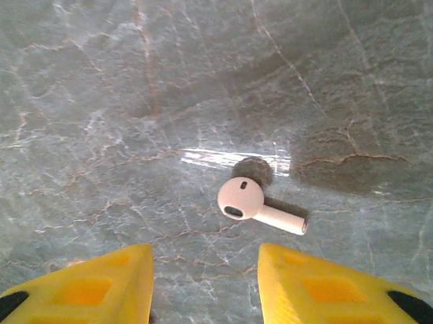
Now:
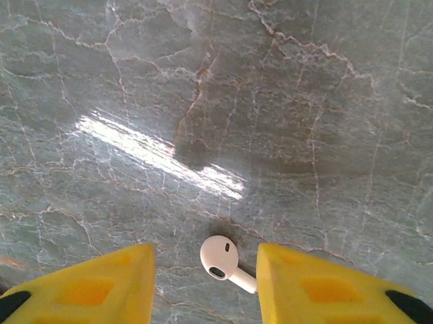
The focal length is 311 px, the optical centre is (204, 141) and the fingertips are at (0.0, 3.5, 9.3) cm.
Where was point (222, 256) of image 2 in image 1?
[238, 194]
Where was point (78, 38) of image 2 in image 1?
[54, 44]
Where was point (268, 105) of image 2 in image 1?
[202, 15]
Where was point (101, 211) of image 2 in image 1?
[139, 190]
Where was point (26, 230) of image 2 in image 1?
[105, 229]
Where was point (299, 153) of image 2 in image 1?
[258, 48]
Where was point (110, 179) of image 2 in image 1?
[130, 156]
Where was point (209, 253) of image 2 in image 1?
[223, 195]
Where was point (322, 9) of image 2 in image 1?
out of view
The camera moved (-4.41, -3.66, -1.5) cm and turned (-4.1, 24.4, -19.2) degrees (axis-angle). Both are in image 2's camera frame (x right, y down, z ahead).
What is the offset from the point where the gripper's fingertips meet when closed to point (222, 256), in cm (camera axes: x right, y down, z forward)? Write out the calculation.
Same point in image 1: (238, 194)
Lens distortion: small
Without the rotation = (238, 194) rotated by (4.1, -24.4, 19.2) degrees = (88, 159)
Disparity in x = 88 - 222 = -134 px
Pixels from centre = 88 - 204 = -116 px
Depth = (focal length * move right - pixels from centre * move ahead) / disparity = (311 * (-4.41) - (-116) * (-1.5)) / (-134) = (-1371.51 - 174) / (-134) = -1545.51 / (-134) = 11.5 cm
Right of the camera = (x - centre x) * depth / focal length = (222 - 204) * 11.5 / 311 = 0.7 cm
Down from the camera = (y - centre y) * depth / focal length = (256 - 141) * 11.5 / 311 = 4.3 cm
Offset = (right, down, depth) - fingertips = (0.7, 4.3, 11.5) - (0.0, 3.5, 9.3) = (0.7, 0.8, 2.2) cm
Between the fingers? no
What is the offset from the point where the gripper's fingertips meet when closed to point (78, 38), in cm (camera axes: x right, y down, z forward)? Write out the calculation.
Same point in image 1: (54, 44)
Lens distortion: small
Without the rotation = (54, 44) rotated by (4.1, -24.4, 19.2) degrees = (-104, -113)
Disparity in x = -104 - 78 = -182 px
Pixels from centre = -104 - 204 = -308 px
Depth = (focal length * move right - pixels from centre * move ahead) / disparity = (311 * (-4.41) - (-308) * (-1.5)) / (-182) = (-1371.51 - 462) / (-182) = -1833.51 / (-182) = 10.1 cm
Right of the camera = (x - centre x) * depth / focal length = (78 - 204) * 10.1 / 311 = -4.1 cm
Down from the camera = (y - centre y) * depth / focal length = (38 - 141) * 10.1 / 311 = -3.3 cm
Offset = (right, down, depth) - fingertips = (-4.1, -3.3, 10.1) - (0.0, 3.5, 9.3) = (-4.1, -6.8, 0.8) cm
Between the fingers? no
